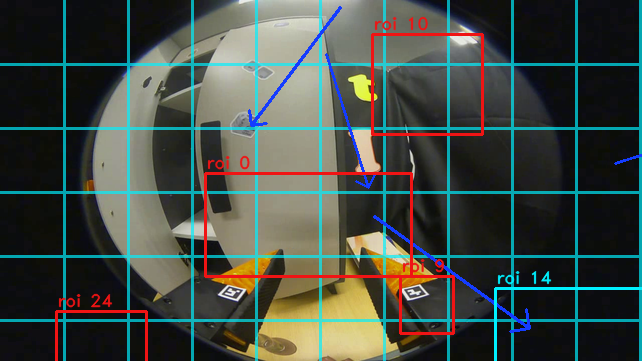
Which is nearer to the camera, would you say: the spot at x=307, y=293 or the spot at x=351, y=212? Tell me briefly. The spot at x=307, y=293, it seems.
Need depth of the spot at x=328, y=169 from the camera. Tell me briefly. About 29.3 cm from the camera.
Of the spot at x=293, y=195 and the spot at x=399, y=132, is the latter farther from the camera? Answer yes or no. Yes
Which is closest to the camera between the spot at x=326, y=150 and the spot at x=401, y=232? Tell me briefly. Should be the spot at x=326, y=150.
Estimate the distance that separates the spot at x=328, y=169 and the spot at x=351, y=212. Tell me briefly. About 67.7 cm apart.
